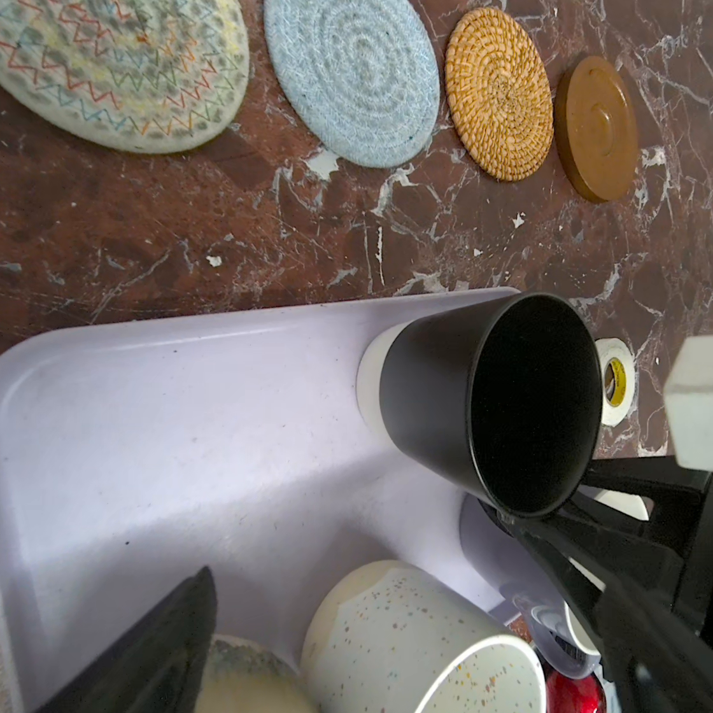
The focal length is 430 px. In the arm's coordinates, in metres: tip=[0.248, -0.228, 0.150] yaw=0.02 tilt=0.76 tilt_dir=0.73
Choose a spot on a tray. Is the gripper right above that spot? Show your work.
Tray: at (172, 445)
Spot straight below the gripper: (232, 468)
Offset right in the picture: about -0.025 m
Offset up in the picture: about 0.013 m
Picture right, in the arm's axes = (cos(yaw), sin(yaw)) = (cos(0.02), sin(0.02)) = (1.000, 0.020)
Picture up, in the arm's axes = (-sin(yaw), cos(yaw)) = (-0.020, 1.000)
Move = offset right * picture right + offset up * picture up = -0.025 * (1.000, 0.020) + 0.013 * (-0.020, 1.000) = (-0.025, 0.012) m
Goal = tip + move = (0.248, -0.228) + (-0.025, 0.012) = (0.223, -0.216) m
Length of the move = sqrt((-0.025)^2 + 0.012^2) = 0.028 m
Lined up (within 0.02 m)? 0.028 >= 0.02, so no
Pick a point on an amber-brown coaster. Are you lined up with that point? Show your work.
Amber-brown coaster: at (596, 125)
Spot straight below the gripper: (232, 468)
Offset right in the picture: about 0.291 m
Offset up in the picture: about 0.233 m
Picture right, in the arm's axes = (cos(yaw), sin(yaw)) = (cos(0.02), sin(0.02)) = (1.000, 0.020)
Picture up, in the arm's axes = (-sin(yaw), cos(yaw)) = (-0.020, 1.000)
Move = offset right * picture right + offset up * picture up = 0.291 * (1.000, 0.020) + 0.233 * (-0.020, 1.000) = (0.286, 0.239) m
Goal = tip + move = (0.248, -0.228) + (0.286, 0.239) = (0.534, 0.011) m
Length of the move = sqrt(0.286^2 + 0.239^2) = 0.373 m
Lined up (within 0.02 m)? 0.373 >= 0.02, so no
